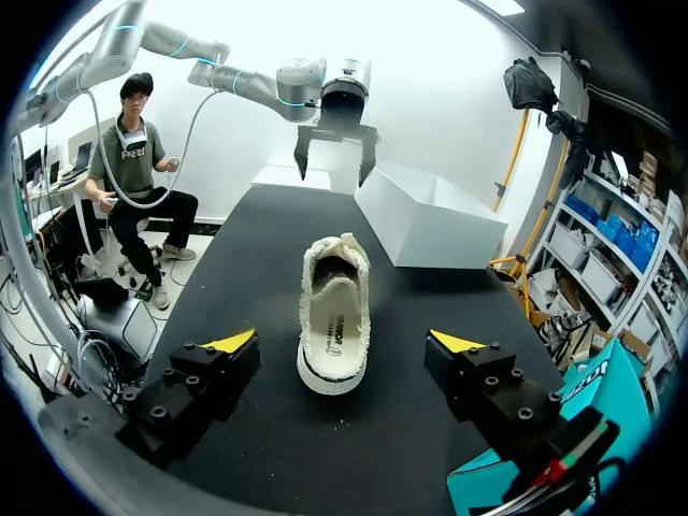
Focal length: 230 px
I'm curious how wide the shoe at pixel (333,311) is.
Around 3.0 in, I'd say.
Need depth of the insole from the camera.
Depth: 9.0 in.
